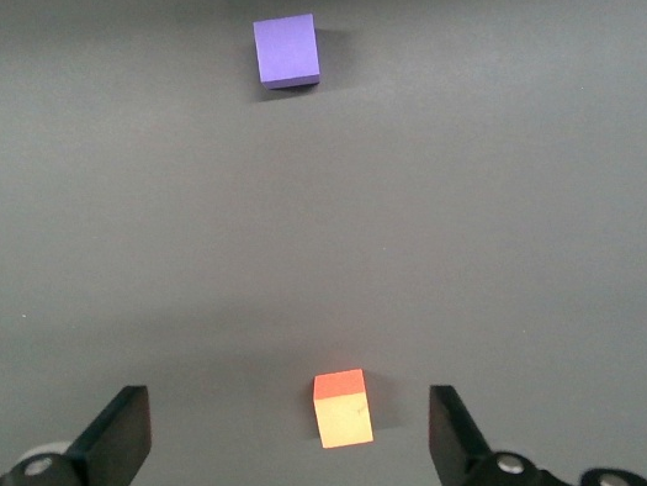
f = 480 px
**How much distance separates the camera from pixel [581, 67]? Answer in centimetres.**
53 cm.

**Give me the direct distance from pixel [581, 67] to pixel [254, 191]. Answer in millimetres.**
395 mm.

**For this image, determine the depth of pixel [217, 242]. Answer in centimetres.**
57 cm.

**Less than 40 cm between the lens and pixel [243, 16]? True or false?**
False.

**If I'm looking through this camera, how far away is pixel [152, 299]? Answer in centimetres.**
59 cm.

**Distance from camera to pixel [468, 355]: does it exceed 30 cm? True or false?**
True.

